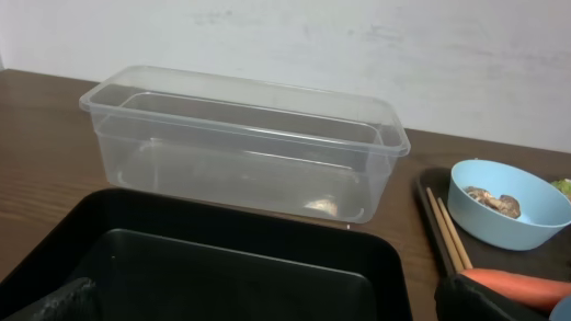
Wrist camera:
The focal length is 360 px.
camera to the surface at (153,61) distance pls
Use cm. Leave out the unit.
59.6
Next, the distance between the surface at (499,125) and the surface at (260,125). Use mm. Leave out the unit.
417
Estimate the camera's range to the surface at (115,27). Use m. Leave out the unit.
0.571
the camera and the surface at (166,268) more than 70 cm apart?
No.
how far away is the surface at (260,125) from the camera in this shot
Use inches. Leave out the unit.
17.7
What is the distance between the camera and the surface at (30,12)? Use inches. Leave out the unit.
22.4
